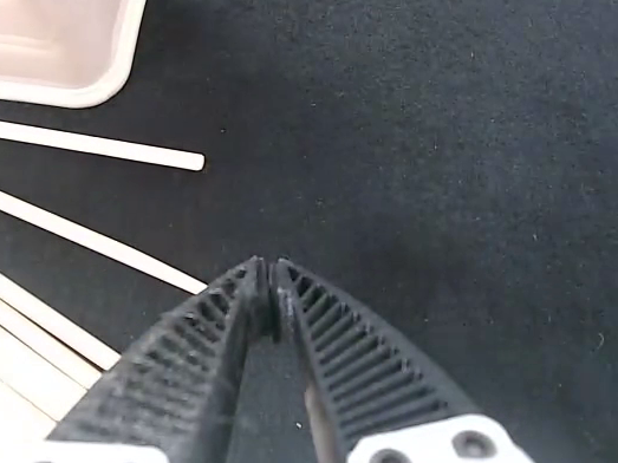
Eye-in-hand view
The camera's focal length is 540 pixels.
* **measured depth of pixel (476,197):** 7.6 inches
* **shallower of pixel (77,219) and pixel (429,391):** pixel (429,391)
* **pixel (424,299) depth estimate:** 7.2 inches
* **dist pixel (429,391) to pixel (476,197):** 4.5 inches
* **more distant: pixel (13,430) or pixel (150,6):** pixel (150,6)
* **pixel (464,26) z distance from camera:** 8.5 inches
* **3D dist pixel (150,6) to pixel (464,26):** 5.0 inches
